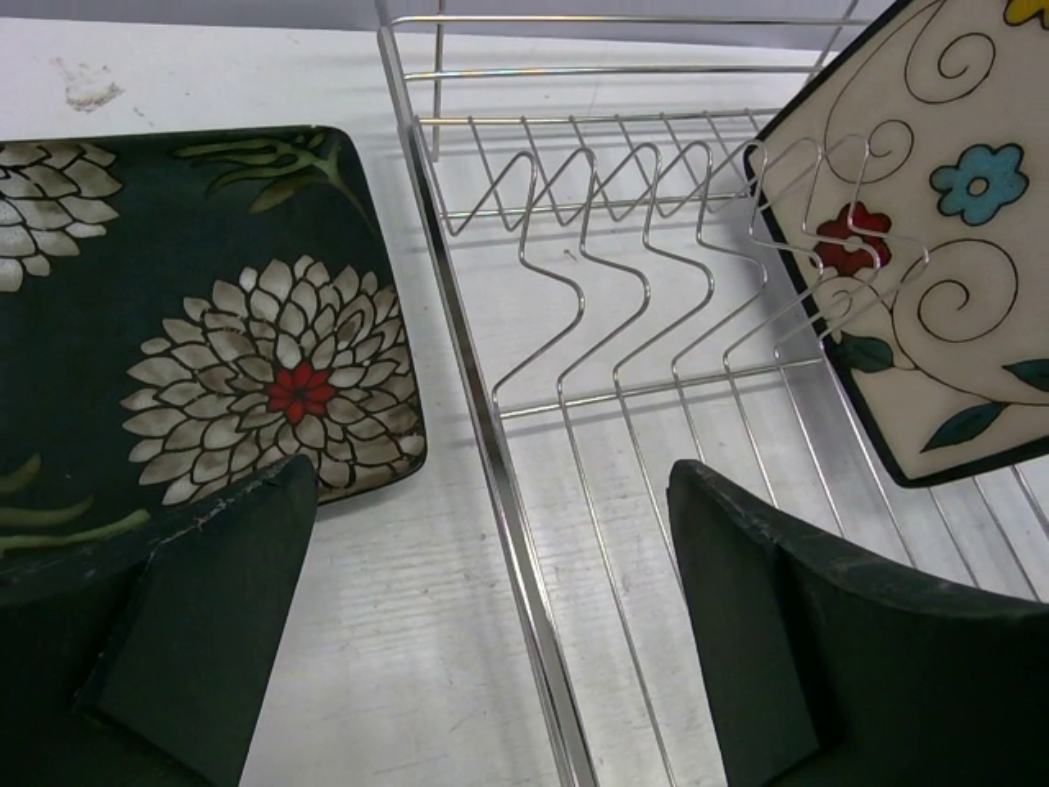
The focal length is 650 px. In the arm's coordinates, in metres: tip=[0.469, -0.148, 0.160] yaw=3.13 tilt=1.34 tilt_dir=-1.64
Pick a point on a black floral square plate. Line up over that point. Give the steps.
Black floral square plate: at (202, 323)
Spot straight below the gripper: (423, 579)
Offset right in the picture ≈ -0.109 m
Offset up in the picture ≈ 0.107 m
Picture right, in the arm's axes = (cos(yaw), sin(yaw)) = (cos(3.13), sin(3.13)) = (-1.000, 0.012)
Picture up, in the arm's axes = (-sin(yaw), cos(yaw)) = (-0.012, -1.000)
Move = offset right · picture right + offset up · picture up = -0.109 · (-1.000, 0.012) + 0.107 · (-0.012, -1.000) = (0.108, -0.108) m
New position = tip + move = (0.469, -0.148) + (0.108, -0.108) = (0.577, -0.256) m
Distance to move = √(0.108² + (-0.108)²) = 0.153 m
Lined up already (within 0.02 m)? 0.153 ≥ 0.02, so no
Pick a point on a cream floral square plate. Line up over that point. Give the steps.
Cream floral square plate: at (938, 340)
Spot straight below the gripper: (423, 579)
Offset right in the picture ≈ 0.221 m
Offset up in the picture ≈ 0.105 m
Picture right, in the arm's axes = (cos(yaw), sin(yaw)) = (cos(3.13), sin(3.13)) = (-1.000, 0.012)
Picture up, in the arm's axes = (-sin(yaw), cos(yaw)) = (-0.012, -1.000)
Move = offset right · picture right + offset up · picture up = 0.221 · (-1.000, 0.012) + 0.105 · (-0.012, -1.000) = (-0.222, -0.102) m
New position = tip + move = (0.469, -0.148) + (-0.222, -0.102) = (0.247, -0.250) m
Distance to move = √((-0.222)² + (-0.102)²) = 0.244 m
Lined up already (within 0.02 m)? 0.244 ≥ 0.02, so no
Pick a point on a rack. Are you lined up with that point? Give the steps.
Rack: at (620, 295)
Spot straight below the gripper: (423, 579)
Offset right in the picture ≈ 0.096 m
Offset up in the picture ≈ 0.156 m
Picture right, in the arm's axes = (cos(yaw), sin(yaw)) = (cos(3.13), sin(3.13)) = (-1.000, 0.012)
Picture up, in the arm's axes = (-sin(yaw), cos(yaw)) = (-0.012, -1.000)
Move = offset right · picture right + offset up · picture up = 0.096 · (-1.000, 0.012) + 0.156 · (-0.012, -1.000) = (-0.098, -0.155) m
New position = tip + move = (0.469, -0.148) + (-0.098, -0.155) = (0.371, -0.303) m
Distance to move = √((-0.098)² + (-0.155)²) = 0.183 m
Lined up (within 0.02 m)? 0.183 ≥ 0.02, so no
